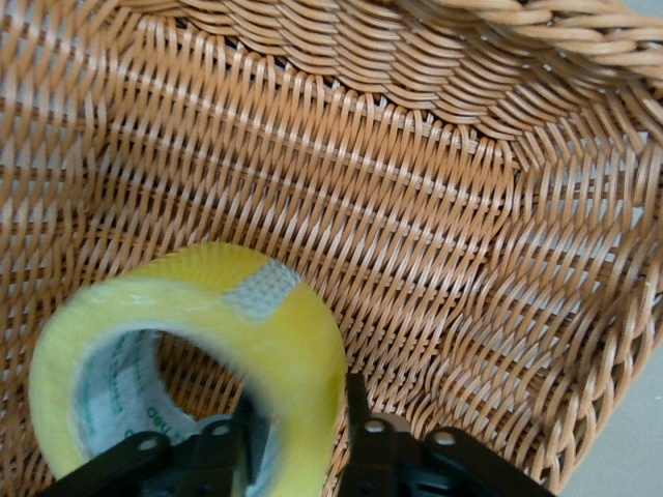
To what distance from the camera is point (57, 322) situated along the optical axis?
12.5cm

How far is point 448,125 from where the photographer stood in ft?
0.529

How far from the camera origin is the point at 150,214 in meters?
0.179

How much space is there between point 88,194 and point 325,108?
0.111m

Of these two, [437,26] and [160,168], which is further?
[160,168]

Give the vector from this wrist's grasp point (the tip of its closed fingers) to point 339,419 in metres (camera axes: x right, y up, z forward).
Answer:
(0.013, -0.002, -0.019)

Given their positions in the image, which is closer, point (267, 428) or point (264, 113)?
point (267, 428)

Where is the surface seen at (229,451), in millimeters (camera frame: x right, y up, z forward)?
(-28, -53, 105)

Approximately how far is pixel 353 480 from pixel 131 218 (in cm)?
14.8

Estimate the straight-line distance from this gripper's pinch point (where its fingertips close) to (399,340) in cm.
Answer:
5.0

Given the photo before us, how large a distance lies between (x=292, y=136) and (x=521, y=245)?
103mm

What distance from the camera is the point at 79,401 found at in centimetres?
13.5

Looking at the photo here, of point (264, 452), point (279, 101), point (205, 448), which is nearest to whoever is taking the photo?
point (205, 448)

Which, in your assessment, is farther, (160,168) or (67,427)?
(160,168)

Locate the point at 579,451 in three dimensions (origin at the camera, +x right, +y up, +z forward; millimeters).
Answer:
(79, -65, 128)

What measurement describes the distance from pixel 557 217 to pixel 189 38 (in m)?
0.160

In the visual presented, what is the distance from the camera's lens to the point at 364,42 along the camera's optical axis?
13.4cm

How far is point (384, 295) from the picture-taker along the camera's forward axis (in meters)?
0.181

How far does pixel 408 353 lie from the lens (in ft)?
0.616

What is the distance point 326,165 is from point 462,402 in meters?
0.114

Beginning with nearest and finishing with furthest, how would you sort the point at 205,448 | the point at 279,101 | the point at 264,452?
the point at 205,448, the point at 264,452, the point at 279,101

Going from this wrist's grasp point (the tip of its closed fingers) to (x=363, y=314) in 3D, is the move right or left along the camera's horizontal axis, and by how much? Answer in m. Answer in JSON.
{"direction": "right", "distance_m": 0.024}

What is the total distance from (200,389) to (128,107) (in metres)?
0.134

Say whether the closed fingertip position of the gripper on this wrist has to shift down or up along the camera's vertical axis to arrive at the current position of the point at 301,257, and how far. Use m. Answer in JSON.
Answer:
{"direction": "up", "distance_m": 0.057}

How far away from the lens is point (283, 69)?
6.38 inches

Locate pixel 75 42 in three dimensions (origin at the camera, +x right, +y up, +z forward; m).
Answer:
(-0.096, 0.077, 0.148)

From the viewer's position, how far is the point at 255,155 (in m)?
0.169
